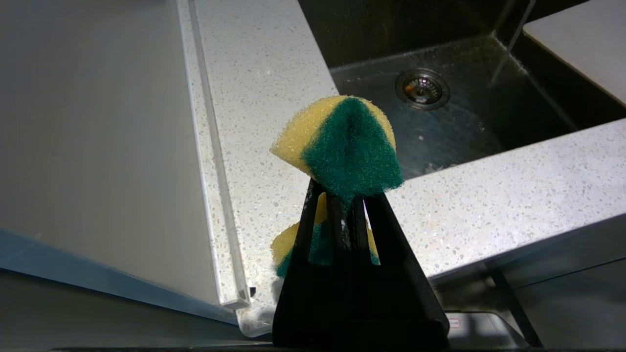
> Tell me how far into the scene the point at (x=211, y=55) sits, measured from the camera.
443 mm
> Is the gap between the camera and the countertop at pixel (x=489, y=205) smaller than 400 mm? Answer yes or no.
yes
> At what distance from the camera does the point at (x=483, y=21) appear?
723 mm
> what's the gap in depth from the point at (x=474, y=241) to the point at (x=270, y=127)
75 mm
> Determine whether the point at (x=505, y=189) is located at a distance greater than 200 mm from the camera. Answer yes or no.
yes
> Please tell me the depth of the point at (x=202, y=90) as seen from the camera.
398 mm
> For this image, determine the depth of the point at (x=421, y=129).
648 mm
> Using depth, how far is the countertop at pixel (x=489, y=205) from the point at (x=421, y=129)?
357 mm
